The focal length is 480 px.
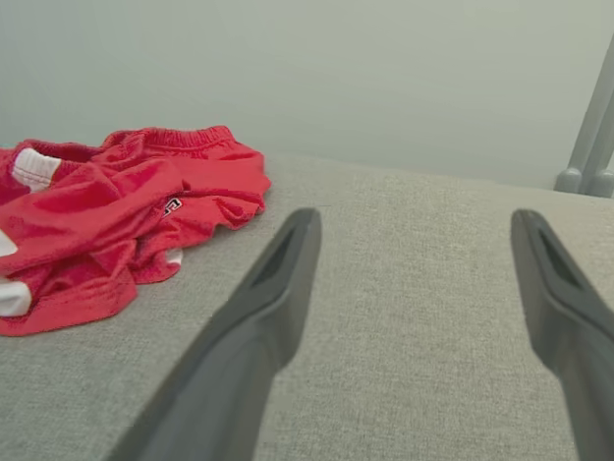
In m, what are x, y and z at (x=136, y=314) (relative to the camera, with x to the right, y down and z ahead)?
(-0.090, 0.045, 0.283)

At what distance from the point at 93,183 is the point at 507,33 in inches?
21.29

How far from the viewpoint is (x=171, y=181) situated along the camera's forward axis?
12.99 inches

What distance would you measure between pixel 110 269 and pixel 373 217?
0.172 m

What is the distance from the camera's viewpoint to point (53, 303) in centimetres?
28.0

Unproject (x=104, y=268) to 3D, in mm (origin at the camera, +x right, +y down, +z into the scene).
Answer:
(-110, 21, 290)

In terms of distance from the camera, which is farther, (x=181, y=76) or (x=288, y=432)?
(x=181, y=76)

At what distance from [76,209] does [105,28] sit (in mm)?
464

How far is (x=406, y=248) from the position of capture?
324 millimetres

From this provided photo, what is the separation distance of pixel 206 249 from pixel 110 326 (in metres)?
0.074

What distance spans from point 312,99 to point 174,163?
378 mm

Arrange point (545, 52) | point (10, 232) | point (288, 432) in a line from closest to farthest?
1. point (288, 432)
2. point (10, 232)
3. point (545, 52)

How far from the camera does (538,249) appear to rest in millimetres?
89

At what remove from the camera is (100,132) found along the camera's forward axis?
0.767 metres

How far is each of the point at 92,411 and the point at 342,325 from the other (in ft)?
0.402

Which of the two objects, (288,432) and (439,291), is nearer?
(288,432)

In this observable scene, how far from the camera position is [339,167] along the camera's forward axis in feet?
1.365

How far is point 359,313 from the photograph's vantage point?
278 millimetres

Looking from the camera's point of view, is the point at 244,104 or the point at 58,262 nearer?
the point at 58,262

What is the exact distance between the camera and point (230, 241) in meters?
0.333

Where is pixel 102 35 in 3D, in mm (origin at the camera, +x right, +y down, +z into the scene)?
(-268, -260, 676)

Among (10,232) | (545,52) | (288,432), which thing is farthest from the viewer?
(545,52)

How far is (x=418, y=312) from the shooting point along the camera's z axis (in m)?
0.278
